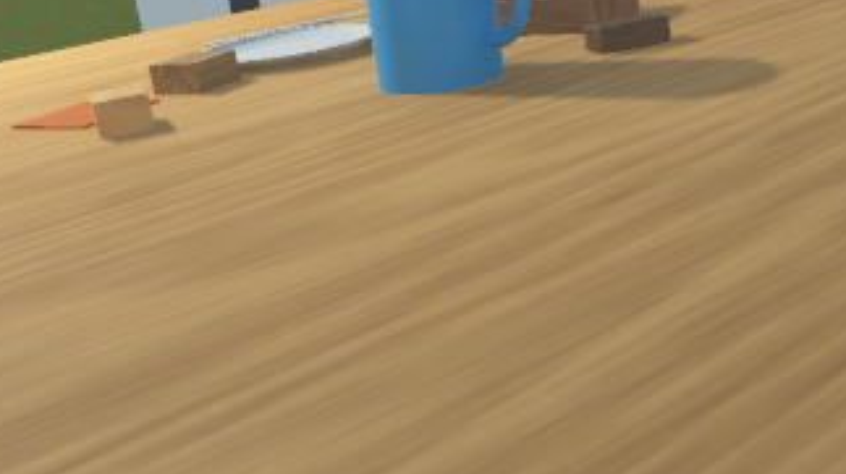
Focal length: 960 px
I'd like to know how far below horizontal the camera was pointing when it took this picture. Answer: Around 20 deg
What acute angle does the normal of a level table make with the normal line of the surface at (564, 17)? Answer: Around 90 deg
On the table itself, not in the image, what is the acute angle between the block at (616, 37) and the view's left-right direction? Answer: Around 18 deg
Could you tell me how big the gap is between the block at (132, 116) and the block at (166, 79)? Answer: Around 6 cm
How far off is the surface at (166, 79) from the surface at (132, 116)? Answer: Around 11 cm
